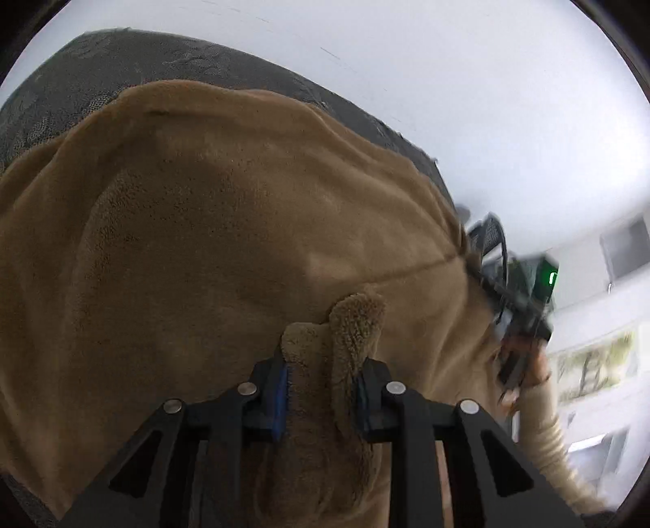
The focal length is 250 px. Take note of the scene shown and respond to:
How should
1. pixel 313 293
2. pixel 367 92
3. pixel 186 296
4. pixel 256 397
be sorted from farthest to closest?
1. pixel 367 92
2. pixel 313 293
3. pixel 186 296
4. pixel 256 397

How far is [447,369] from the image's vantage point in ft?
0.71

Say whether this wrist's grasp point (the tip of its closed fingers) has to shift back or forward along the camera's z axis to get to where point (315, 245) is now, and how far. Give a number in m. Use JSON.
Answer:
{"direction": "forward", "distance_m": 0.033}

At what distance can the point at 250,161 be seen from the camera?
14.7cm

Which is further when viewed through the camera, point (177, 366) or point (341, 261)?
point (341, 261)

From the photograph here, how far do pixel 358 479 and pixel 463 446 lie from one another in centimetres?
5.2

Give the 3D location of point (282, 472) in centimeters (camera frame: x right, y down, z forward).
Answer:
(-1.6, 7.9, 7.6)

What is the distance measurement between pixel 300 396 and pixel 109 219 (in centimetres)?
12.7

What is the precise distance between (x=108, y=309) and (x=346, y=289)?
143 mm

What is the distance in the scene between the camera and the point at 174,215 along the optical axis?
0.11 meters

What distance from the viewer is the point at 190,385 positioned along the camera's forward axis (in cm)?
9.4

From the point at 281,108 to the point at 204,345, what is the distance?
17.8 centimetres

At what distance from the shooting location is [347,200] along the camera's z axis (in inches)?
7.99

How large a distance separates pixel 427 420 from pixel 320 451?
0.162 feet

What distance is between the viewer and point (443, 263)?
0.28 m

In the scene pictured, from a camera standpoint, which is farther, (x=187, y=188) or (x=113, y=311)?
(x=187, y=188)

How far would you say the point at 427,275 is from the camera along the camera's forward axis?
0.24m

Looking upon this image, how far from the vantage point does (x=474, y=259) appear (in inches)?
13.20

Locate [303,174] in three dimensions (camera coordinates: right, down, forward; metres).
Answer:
(-0.013, -0.076, 0.179)

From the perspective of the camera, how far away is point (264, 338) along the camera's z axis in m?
0.12

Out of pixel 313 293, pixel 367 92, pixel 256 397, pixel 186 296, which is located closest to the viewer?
pixel 256 397

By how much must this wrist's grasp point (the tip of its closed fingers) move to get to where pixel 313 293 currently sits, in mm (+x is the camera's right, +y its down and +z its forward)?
(-4, -24, 19)

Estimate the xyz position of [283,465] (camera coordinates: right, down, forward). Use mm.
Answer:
(-15, 76, 78)

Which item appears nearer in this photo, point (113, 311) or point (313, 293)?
point (113, 311)

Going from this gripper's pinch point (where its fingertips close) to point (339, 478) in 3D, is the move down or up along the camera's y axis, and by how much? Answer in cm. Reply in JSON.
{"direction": "down", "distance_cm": 5.0}

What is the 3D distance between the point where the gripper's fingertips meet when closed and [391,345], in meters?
0.07

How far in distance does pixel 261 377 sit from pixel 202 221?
0.287 feet
